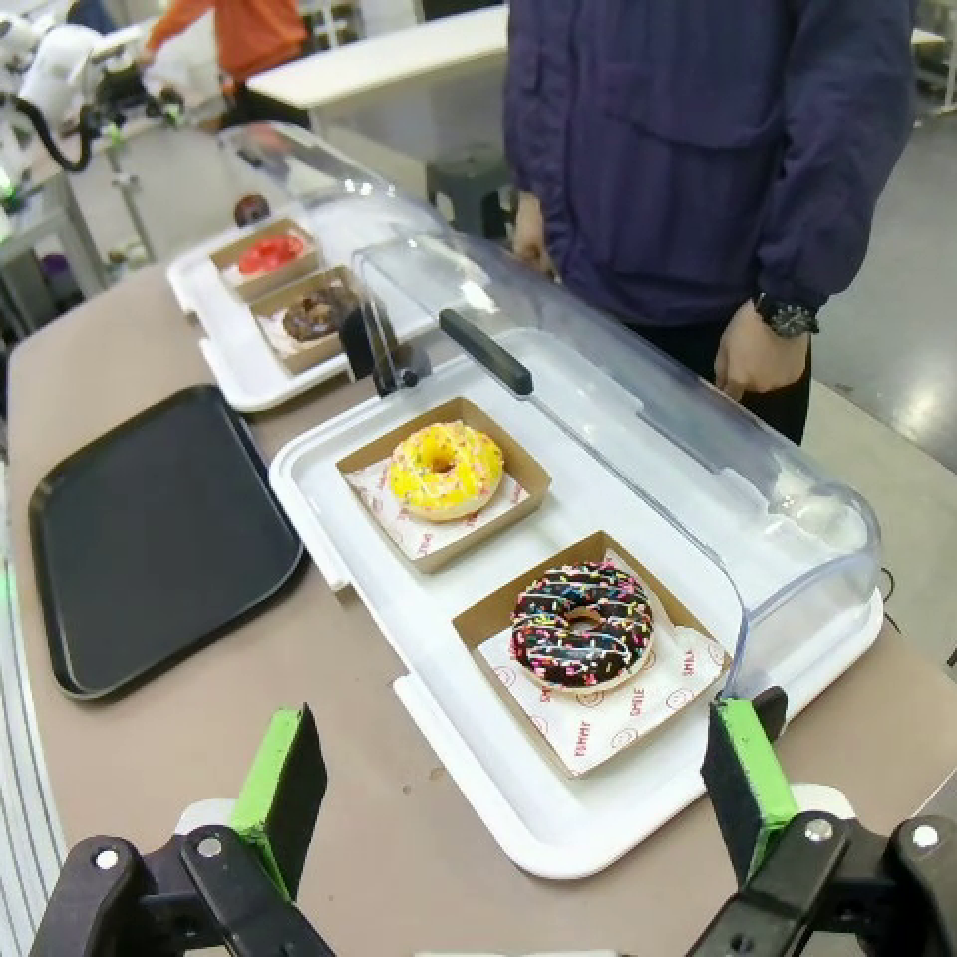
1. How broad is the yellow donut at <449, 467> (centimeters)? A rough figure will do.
The yellow donut at <449, 467> has a width of 9 cm.
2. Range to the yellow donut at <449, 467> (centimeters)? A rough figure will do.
The estimated depth of the yellow donut at <449, 467> from the camera is 59 cm.
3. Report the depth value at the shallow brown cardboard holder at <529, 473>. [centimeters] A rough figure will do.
The shallow brown cardboard holder at <529, 473> has a depth from the camera of 57 cm.
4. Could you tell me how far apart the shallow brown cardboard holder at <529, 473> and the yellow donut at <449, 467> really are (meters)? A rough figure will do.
The shallow brown cardboard holder at <529, 473> and the yellow donut at <449, 467> are 0.07 m apart.
